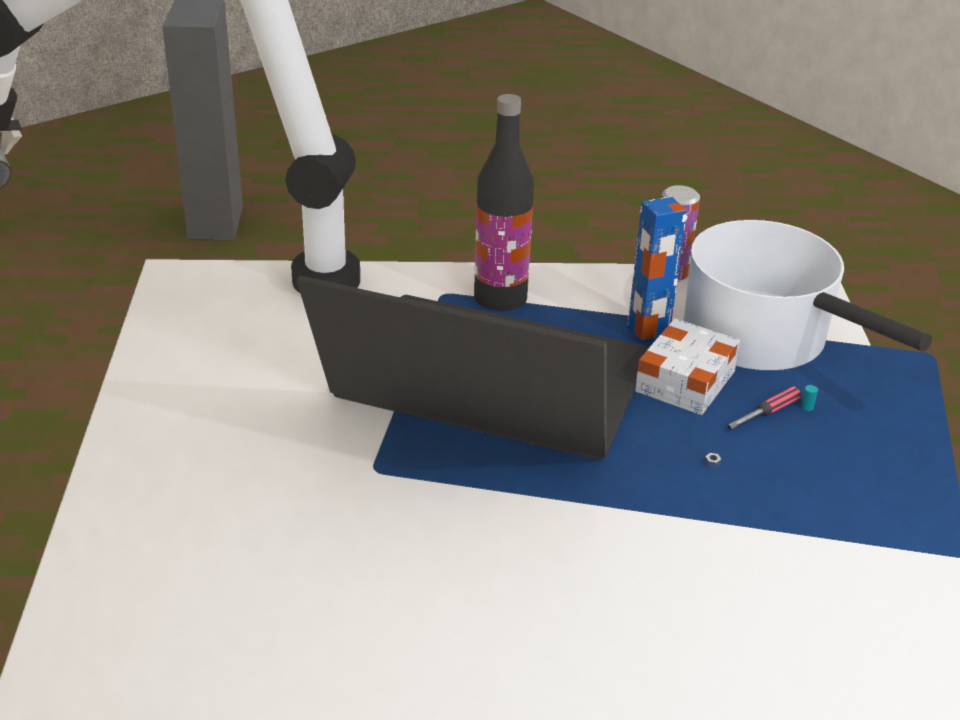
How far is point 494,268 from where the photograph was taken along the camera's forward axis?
5.780 feet

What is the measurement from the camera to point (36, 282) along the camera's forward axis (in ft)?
11.406

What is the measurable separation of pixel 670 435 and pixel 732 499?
129mm

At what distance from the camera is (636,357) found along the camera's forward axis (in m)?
1.698

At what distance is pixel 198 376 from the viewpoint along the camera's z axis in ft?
5.440

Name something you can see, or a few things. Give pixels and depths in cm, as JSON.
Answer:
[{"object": "box", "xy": [656, 267], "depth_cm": 168.0}, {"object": "cap", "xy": [809, 397], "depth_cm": 162.2}]

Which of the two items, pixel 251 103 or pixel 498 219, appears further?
pixel 251 103

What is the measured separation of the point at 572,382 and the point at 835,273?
50.1 centimetres

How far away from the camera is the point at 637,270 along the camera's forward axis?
5.613 feet

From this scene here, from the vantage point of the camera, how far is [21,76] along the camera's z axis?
4.151 meters

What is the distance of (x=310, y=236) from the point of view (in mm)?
1778

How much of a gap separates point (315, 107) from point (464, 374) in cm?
44.0

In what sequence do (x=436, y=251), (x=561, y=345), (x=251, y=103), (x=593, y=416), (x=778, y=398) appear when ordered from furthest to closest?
1. (x=251, y=103)
2. (x=436, y=251)
3. (x=778, y=398)
4. (x=593, y=416)
5. (x=561, y=345)

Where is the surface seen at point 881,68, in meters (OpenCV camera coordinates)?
(1.279, -0.928, 4.115)

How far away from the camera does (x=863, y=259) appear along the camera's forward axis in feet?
12.134

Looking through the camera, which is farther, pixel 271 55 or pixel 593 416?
pixel 271 55

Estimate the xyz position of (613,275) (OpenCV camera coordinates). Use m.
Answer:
(0.195, -0.123, 1.887)

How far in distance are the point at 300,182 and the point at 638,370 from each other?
51.0 cm
